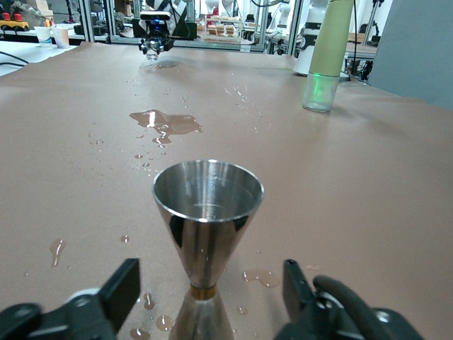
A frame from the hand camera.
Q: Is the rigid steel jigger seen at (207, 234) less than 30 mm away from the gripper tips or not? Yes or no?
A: no
